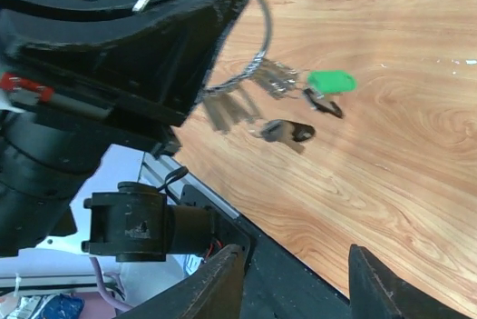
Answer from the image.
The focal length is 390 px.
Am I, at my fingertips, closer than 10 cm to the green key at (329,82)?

no

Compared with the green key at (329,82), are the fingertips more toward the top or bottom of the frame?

bottom

